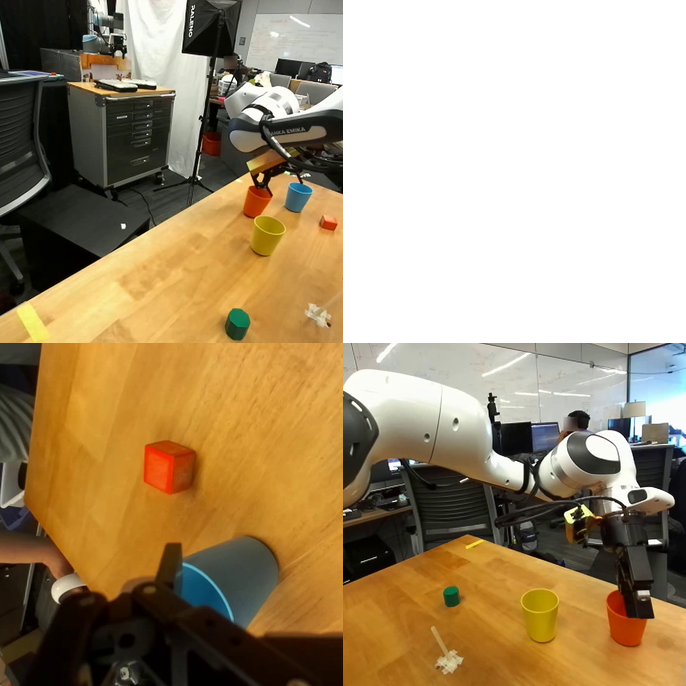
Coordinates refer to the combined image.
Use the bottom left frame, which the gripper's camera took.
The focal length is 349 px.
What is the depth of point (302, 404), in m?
0.239
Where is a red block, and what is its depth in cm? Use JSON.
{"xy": [169, 468], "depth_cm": 30.0}
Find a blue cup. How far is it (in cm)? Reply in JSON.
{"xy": [243, 571], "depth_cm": 25.5}
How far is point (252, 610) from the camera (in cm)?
25.5
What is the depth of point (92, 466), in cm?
42.4
